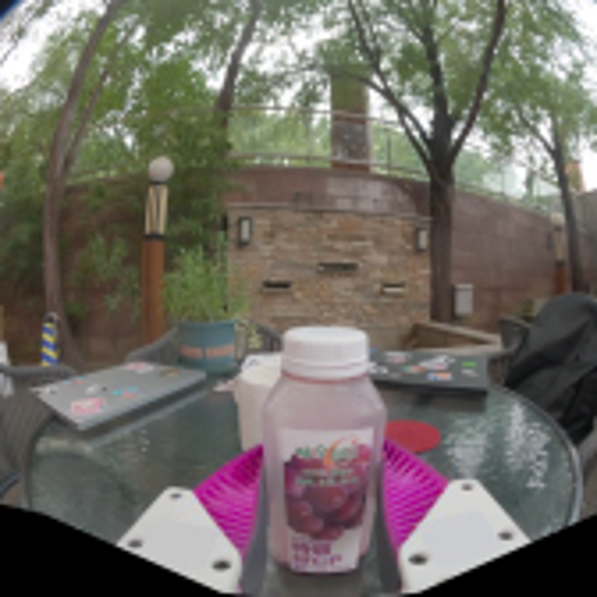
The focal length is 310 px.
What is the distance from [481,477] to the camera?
0.23 m

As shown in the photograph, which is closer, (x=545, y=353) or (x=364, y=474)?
(x=364, y=474)

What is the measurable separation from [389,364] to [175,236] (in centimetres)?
250.3

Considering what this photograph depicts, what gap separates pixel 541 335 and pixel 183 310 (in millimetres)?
814

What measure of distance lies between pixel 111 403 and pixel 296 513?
387 millimetres

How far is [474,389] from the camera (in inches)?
17.19

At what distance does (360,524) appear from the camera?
0.436 feet

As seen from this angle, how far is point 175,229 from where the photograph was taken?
258.4 centimetres

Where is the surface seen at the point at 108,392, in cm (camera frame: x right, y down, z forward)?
(-32.3, 14.9, 43.1)

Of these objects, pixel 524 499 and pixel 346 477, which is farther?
pixel 524 499

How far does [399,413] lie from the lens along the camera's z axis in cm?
41.3

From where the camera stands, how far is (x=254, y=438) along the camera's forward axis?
0.30 metres

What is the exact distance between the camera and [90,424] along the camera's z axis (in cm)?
31.5

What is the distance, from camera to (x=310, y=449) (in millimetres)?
122

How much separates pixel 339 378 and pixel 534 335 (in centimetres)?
69.3

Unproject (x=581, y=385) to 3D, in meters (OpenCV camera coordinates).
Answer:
(0.540, 0.156, 0.385)
